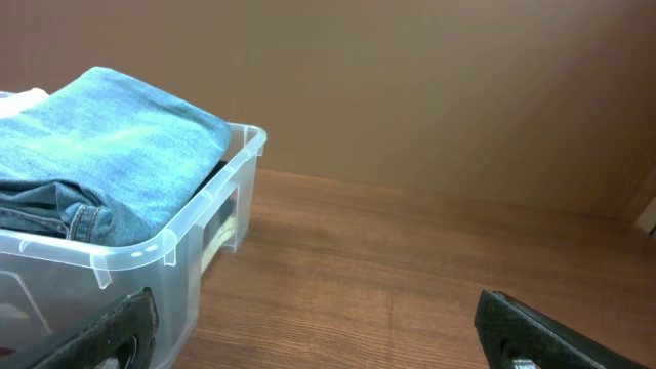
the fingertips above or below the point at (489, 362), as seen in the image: above
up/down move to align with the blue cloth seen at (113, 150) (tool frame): down: 27 mm
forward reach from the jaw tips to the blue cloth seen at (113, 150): 214 mm
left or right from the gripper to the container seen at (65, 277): left
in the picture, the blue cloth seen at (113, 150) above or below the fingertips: above
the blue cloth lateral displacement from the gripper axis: left: 195 mm
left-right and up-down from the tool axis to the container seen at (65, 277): left: 158 mm, down: 63 mm
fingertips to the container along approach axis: 85 mm
